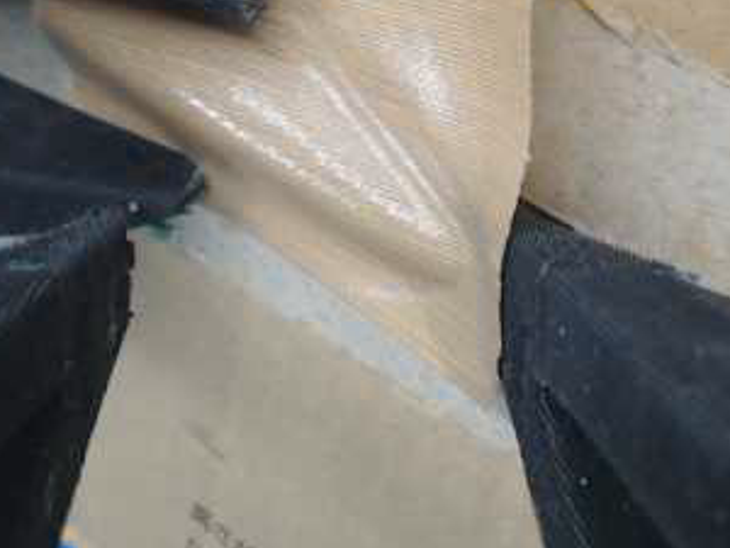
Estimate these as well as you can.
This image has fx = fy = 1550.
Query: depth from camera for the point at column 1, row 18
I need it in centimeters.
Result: Around 20.7 centimeters.
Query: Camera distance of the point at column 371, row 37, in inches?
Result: Around 6.7 inches.
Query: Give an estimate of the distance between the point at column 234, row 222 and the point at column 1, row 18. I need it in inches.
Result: Around 1.8 inches.
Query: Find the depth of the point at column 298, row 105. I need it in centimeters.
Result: Around 17.6 centimeters.
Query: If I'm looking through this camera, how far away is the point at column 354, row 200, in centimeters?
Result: Around 17.3 centimeters.
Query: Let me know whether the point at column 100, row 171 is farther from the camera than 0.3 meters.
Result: No.
